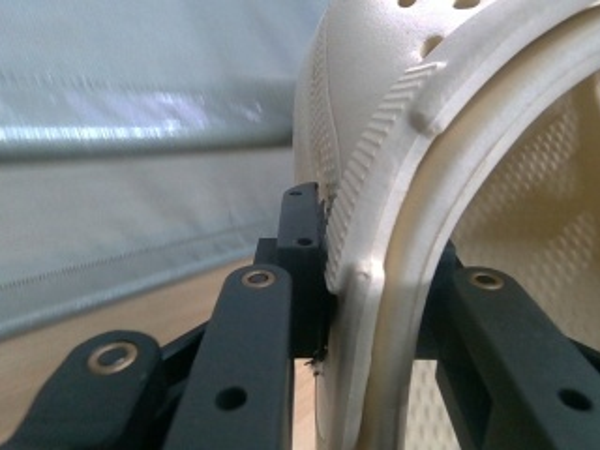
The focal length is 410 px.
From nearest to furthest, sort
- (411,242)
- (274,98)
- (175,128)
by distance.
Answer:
(411,242) → (175,128) → (274,98)

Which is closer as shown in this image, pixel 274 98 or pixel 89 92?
pixel 89 92

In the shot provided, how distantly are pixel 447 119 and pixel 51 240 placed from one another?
11.09 inches

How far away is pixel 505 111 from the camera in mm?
70

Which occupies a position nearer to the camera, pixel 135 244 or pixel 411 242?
pixel 411 242

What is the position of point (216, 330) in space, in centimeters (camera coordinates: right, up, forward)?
(-1.3, -1.6, 6.4)

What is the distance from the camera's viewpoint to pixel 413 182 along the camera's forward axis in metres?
0.075

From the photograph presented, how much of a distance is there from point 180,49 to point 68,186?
0.659 feet

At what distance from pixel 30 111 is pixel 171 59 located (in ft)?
0.495

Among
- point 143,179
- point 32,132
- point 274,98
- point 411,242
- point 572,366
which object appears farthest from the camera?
point 274,98

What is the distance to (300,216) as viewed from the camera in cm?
9.6

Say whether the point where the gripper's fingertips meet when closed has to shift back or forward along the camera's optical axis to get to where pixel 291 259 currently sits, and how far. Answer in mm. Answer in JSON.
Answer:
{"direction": "back", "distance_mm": 27}

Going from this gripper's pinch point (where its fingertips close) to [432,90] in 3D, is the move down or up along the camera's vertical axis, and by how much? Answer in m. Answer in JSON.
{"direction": "up", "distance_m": 0.025}

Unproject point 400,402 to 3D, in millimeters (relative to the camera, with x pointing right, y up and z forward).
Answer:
(20, -35, 79)

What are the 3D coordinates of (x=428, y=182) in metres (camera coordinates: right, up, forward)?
(0.024, 0.008, 0.073)

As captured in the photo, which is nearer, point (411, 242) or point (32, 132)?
point (411, 242)

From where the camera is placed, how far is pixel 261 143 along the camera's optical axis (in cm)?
45.0

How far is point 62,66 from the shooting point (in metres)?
0.333

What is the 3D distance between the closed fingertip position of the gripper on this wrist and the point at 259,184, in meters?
0.318

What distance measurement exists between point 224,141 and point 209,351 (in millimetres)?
373

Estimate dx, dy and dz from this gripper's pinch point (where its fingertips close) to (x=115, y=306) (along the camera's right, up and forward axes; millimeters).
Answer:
(-142, -54, 174)

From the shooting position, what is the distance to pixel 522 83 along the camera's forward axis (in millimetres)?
70

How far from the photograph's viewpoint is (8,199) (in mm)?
270

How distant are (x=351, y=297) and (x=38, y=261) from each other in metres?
0.259

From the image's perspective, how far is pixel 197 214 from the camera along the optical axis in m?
0.358

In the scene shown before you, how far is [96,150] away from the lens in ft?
1.059

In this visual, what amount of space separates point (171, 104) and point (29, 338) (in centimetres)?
23.3
